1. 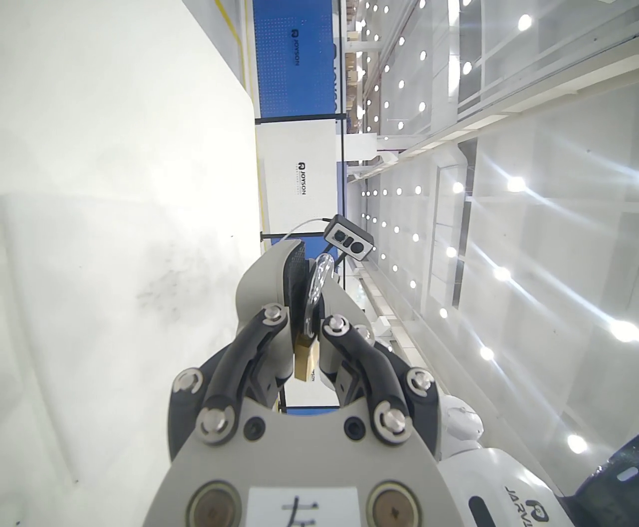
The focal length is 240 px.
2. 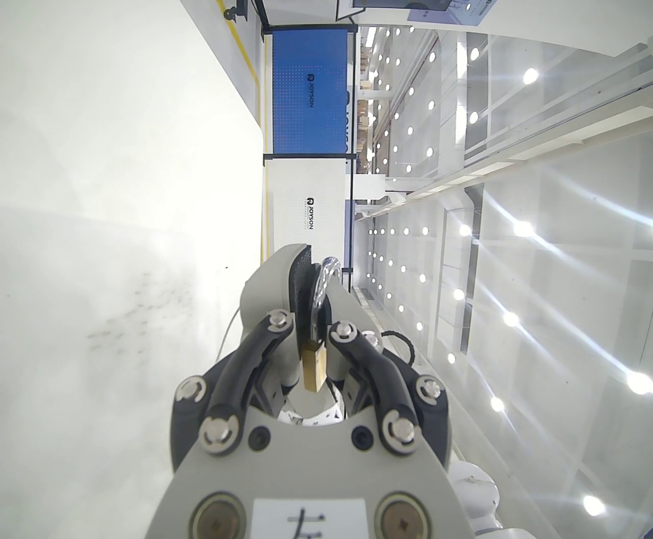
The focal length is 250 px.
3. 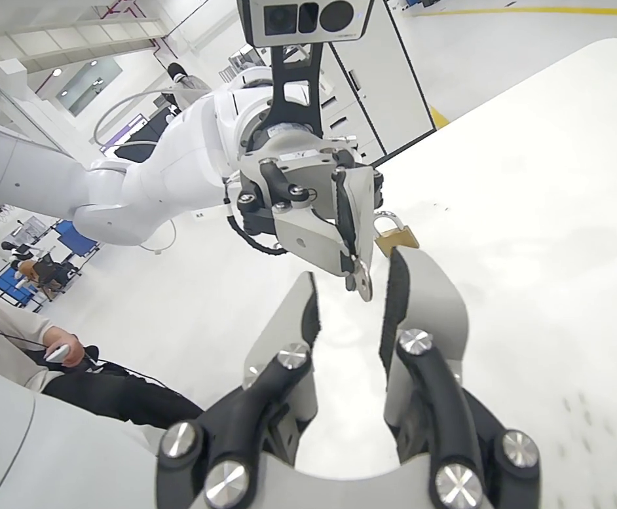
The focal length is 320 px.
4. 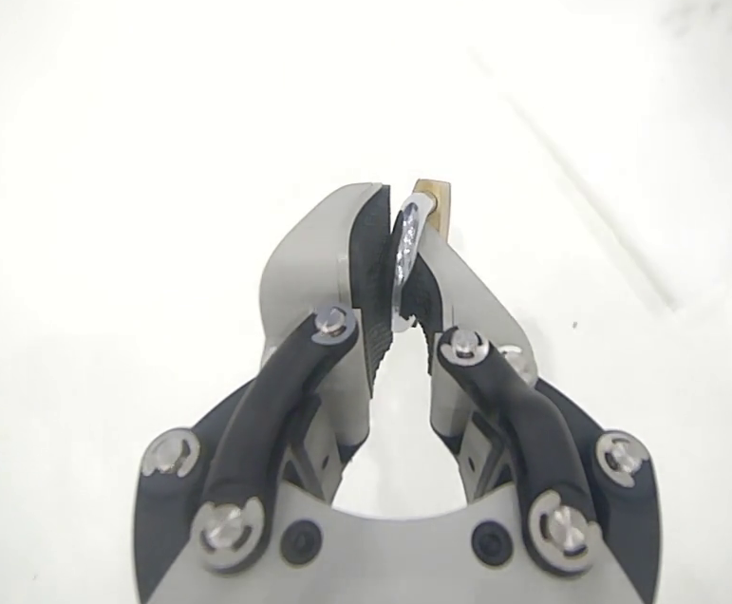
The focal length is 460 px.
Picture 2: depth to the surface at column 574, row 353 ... 2.7 metres
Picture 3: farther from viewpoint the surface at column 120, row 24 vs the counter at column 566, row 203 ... The surface at column 120, row 24
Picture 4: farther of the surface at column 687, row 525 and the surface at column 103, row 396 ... The surface at column 103, row 396
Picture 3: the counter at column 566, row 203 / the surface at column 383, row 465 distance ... 0.3 metres
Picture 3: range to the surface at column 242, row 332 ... 2.0 metres
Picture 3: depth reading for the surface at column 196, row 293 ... 2.8 metres
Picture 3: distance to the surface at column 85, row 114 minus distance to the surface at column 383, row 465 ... 5.5 metres
